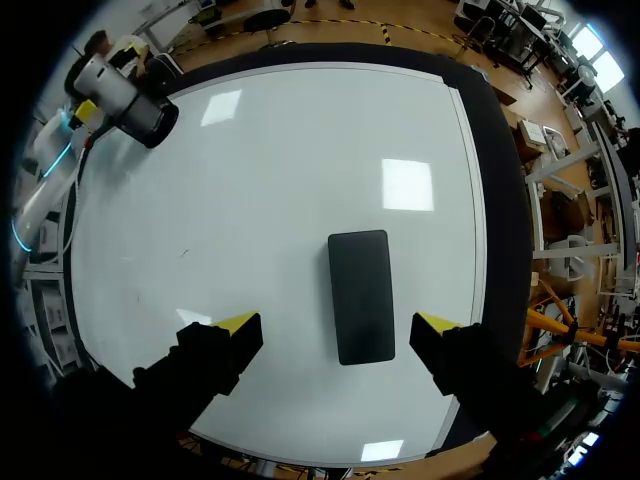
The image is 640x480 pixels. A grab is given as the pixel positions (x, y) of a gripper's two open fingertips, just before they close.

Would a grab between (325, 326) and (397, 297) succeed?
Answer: Yes

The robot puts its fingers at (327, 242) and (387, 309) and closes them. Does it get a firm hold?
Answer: No

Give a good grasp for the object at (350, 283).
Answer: [[321, 299], [396, 290]]

